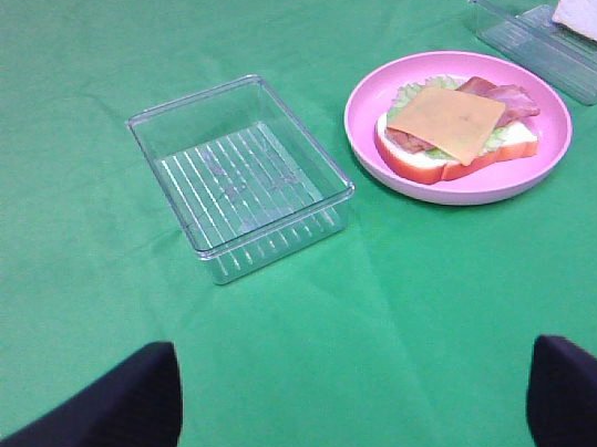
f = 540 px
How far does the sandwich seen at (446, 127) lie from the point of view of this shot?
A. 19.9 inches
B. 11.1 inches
A.

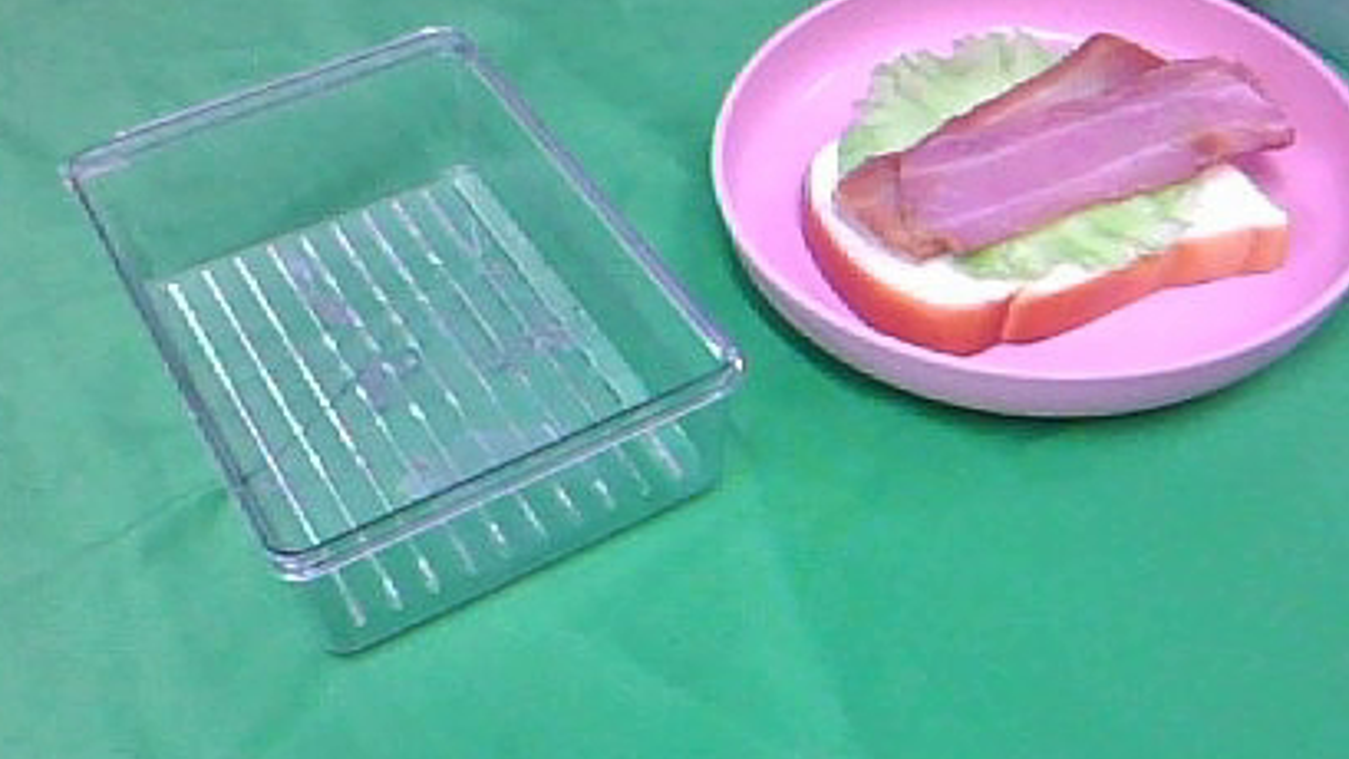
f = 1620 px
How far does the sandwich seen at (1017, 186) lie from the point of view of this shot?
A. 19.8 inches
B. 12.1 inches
A.

